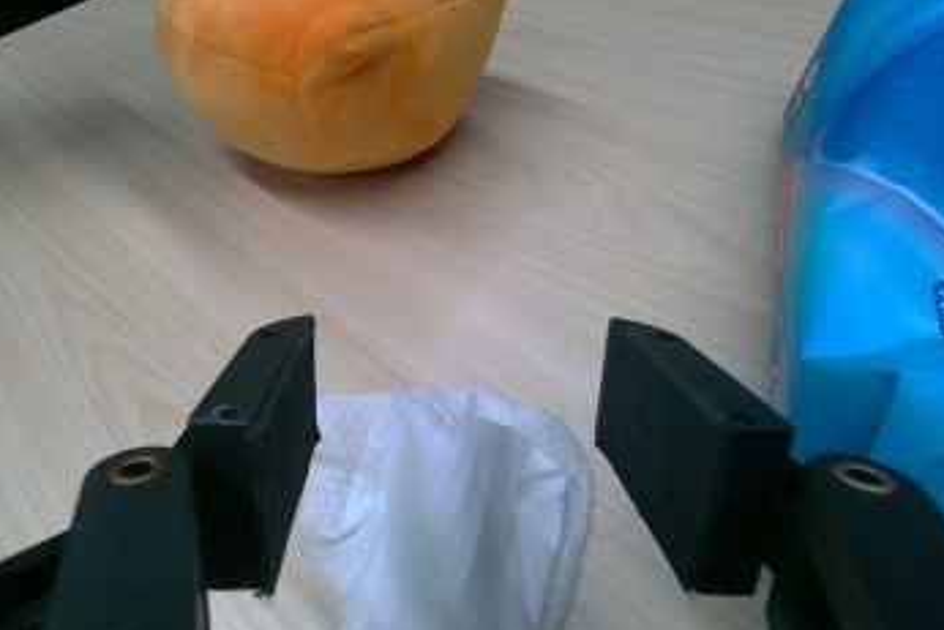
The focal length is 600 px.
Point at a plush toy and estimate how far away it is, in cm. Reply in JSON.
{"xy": [326, 77], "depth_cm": 20.7}
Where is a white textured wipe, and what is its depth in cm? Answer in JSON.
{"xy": [446, 508], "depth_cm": 13.2}
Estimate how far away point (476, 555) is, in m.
0.132
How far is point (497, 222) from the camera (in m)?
0.237
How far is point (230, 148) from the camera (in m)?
0.307
